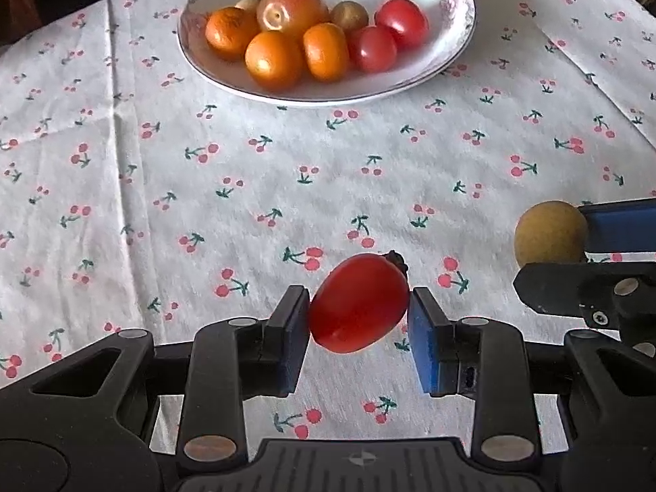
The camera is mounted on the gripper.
The real-world width of the shiny red tomato seen at 361,301 is close to 2.5 cm.
Of the shiny red tomato seen at 361,301 and the cloth seen at 91,192, the one with the larger depth is the cloth.
Measured in 3D, the distance from the shiny red tomato seen at 361,301 to the kiwi seen at 552,231 is 6.8 cm.
